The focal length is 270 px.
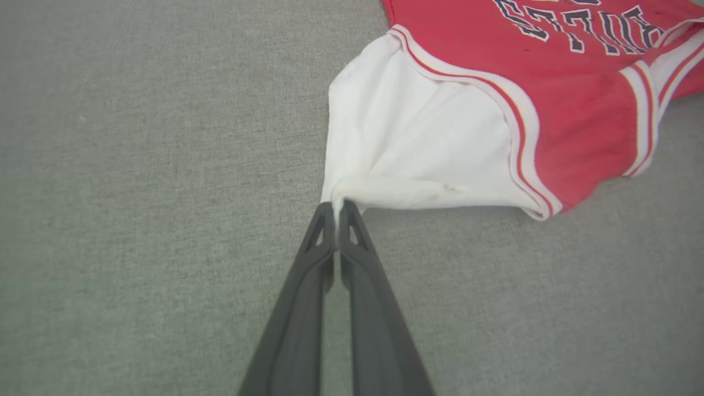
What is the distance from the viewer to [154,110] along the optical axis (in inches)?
6.56

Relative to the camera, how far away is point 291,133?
164 mm

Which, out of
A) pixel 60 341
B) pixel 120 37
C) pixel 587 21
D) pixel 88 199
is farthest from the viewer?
pixel 587 21

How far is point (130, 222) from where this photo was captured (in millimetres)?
139

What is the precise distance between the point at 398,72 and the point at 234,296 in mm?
158

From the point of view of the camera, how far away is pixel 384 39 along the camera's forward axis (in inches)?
7.30

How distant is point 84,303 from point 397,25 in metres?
0.254

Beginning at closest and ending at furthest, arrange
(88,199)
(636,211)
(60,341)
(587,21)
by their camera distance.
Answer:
(60,341) → (88,199) → (636,211) → (587,21)

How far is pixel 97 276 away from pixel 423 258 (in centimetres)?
16.6

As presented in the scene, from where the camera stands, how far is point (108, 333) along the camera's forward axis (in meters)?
0.120

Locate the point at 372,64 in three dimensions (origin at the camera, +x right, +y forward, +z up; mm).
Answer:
(14, 169, 79)

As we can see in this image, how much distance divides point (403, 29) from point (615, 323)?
22.9 centimetres

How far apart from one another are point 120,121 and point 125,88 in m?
0.028

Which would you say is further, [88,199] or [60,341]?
[88,199]

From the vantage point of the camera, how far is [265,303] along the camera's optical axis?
0.130 metres

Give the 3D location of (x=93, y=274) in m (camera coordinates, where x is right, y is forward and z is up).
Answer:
(-0.128, 0.128, -0.043)

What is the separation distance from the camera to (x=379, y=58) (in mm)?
174

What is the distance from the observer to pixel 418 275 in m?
0.140

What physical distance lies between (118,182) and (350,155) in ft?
0.429

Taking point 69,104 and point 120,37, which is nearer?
point 69,104

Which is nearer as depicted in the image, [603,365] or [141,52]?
[603,365]

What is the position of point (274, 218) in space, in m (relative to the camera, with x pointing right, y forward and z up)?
(-0.041, 0.144, -0.016)

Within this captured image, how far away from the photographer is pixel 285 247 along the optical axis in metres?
0.139
